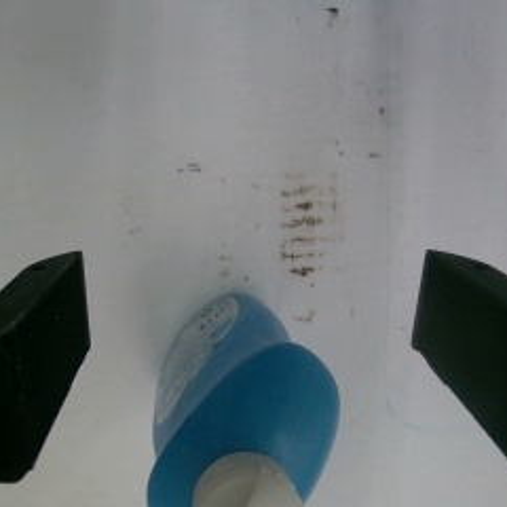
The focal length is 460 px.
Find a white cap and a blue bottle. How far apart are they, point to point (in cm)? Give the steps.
White cap: pixel (243, 480), depth: about 13.1 cm
Blue bottle: pixel (248, 398), depth: about 15.9 cm
Gap in the image plane: about 1.6 cm
Depth gap = 15.9 - 13.1 = 2.8 cm
Straight-line distance = sqrt(gap in the image plane^2 + depth gap^2) = sqrt(1.6^2 + 2.8^2) = 3.2 cm
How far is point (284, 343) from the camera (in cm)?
17.8
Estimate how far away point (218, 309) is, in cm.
29.2
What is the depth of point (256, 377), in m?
0.165
